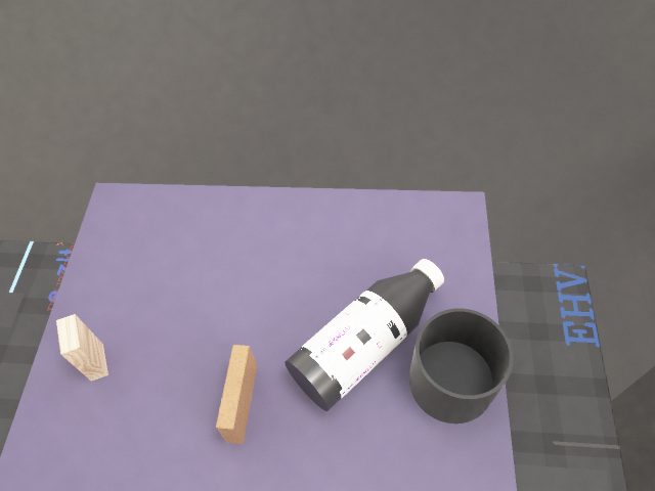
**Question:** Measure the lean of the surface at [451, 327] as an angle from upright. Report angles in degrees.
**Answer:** 0

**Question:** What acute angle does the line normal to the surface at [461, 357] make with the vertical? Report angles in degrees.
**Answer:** 0

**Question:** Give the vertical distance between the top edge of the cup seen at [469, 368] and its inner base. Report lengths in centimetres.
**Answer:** 6.2

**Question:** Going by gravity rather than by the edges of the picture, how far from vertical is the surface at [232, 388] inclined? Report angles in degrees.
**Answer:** 90

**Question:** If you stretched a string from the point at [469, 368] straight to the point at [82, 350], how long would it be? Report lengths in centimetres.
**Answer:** 33.2

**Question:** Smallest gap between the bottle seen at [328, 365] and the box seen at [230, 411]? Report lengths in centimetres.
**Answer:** 2.9

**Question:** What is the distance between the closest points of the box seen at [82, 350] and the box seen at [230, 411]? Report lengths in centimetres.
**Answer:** 12.1

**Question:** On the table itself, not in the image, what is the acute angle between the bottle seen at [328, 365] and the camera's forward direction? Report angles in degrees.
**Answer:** 50

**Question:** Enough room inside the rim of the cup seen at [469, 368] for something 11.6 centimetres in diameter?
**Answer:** Nope

